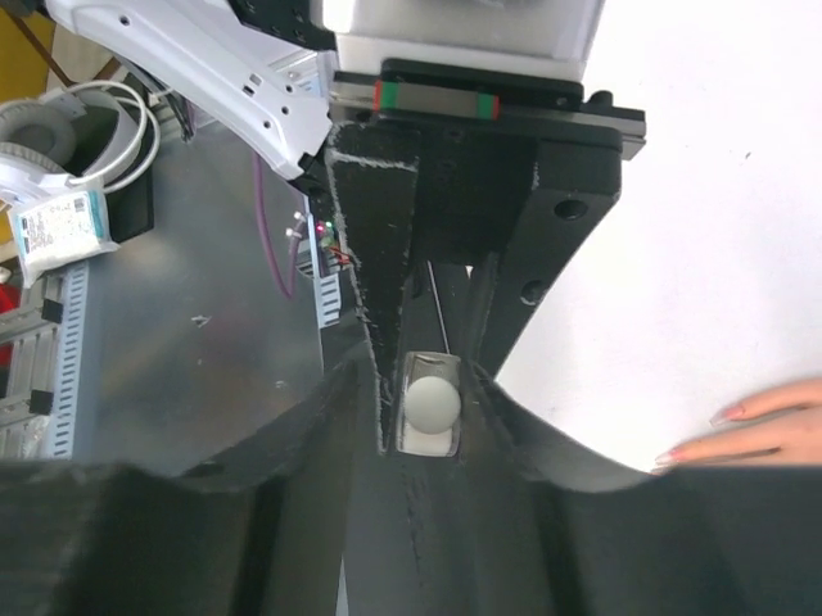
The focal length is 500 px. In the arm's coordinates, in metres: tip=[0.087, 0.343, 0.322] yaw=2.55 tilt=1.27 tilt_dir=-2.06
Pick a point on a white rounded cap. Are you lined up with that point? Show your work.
White rounded cap: pixel (432, 398)
Going straight down, the gripper lands at: (420, 382)
Gap right in the picture ≈ 0.003 m
Gap up in the picture ≈ -0.005 m
Picture right, in the arm's axes = (cos(yaw), sin(yaw)) = (cos(2.55), sin(2.55)) = (-0.830, 0.558)
Picture up, in the arm's axes = (-sin(yaw), cos(yaw)) = (-0.558, -0.830)
Move = gap right × picture right + gap up × picture up = 0.003 × (-0.830, 0.558) + (-0.005) × (-0.558, -0.830) = (0.000, 0.006) m
Goal = tip + move = (0.087, 0.343) + (0.000, 0.006) = (0.087, 0.349) m
Distance to move = √(0.000² + 0.006²) = 0.006 m
Lined up (within 0.02 m)? 0.006 < 0.02, so yes
